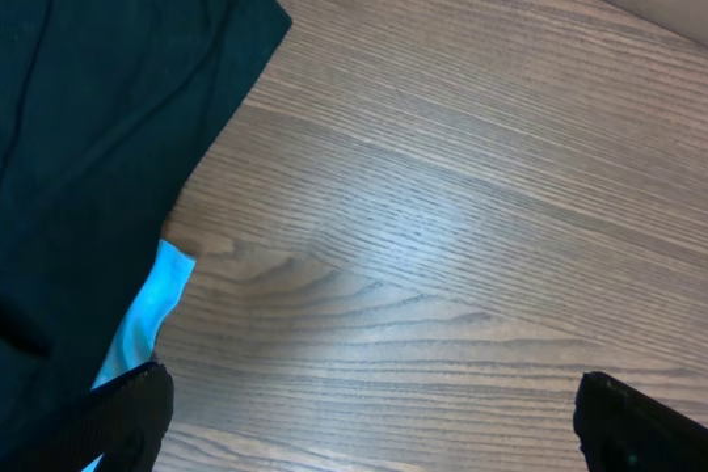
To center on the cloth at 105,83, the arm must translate left.
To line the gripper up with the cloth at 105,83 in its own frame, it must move forty-five millimetres up.
